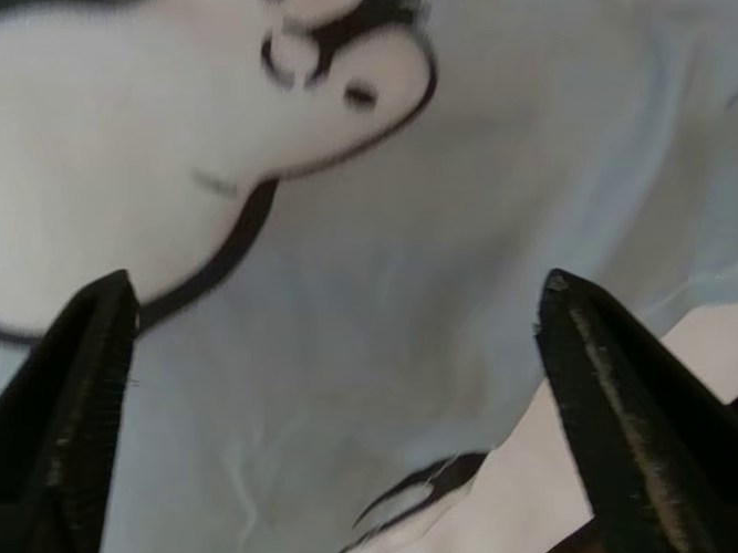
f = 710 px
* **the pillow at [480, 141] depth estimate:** 0.262 metres
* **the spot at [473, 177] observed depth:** 0.261 metres
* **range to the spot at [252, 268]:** 0.254 metres
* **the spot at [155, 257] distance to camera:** 0.246 metres
